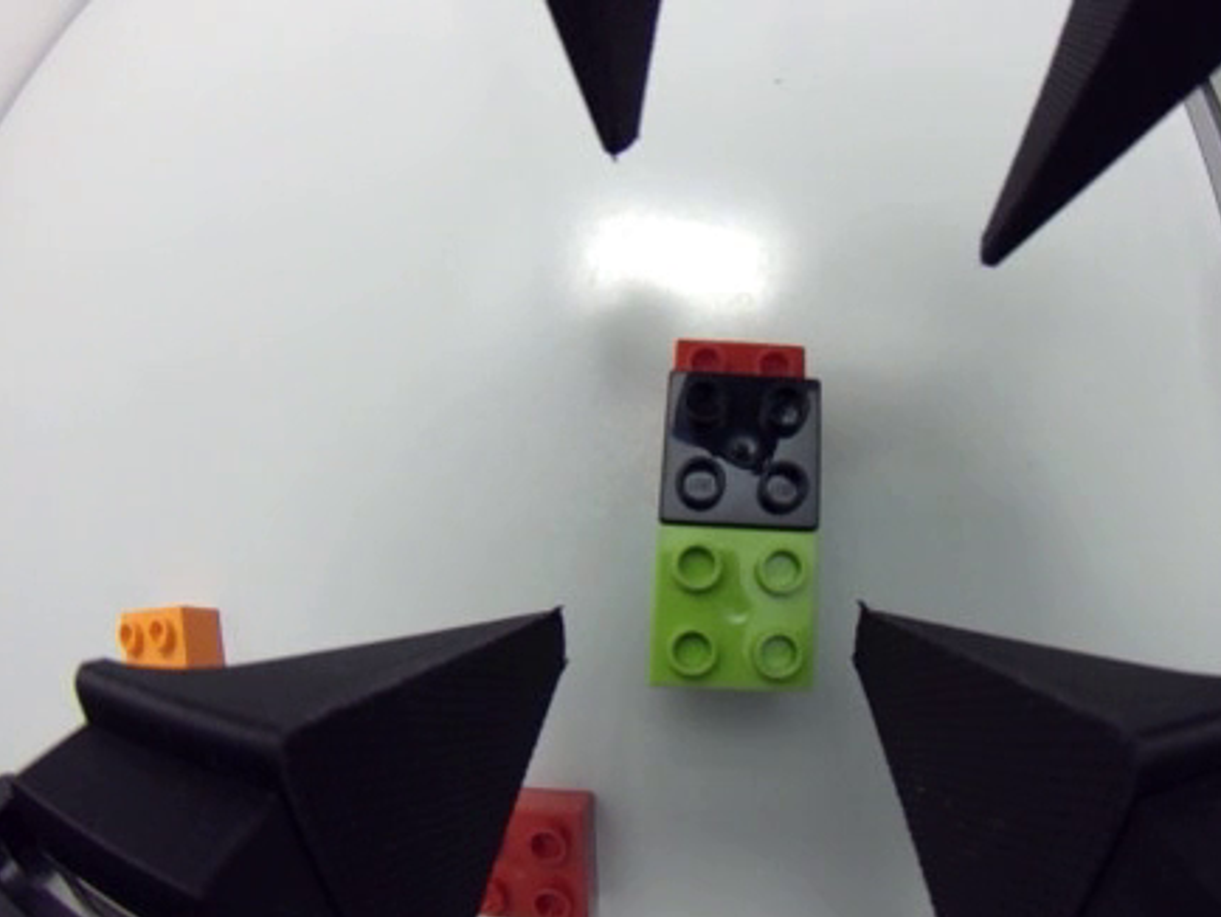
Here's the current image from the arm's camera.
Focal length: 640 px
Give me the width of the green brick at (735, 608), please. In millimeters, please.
31 millimeters
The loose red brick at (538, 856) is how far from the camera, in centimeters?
12.2 centimeters
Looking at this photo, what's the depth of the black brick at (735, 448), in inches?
5.0 inches
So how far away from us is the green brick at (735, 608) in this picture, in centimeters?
11.9 centimeters
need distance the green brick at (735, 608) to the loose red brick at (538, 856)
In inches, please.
3.0 inches
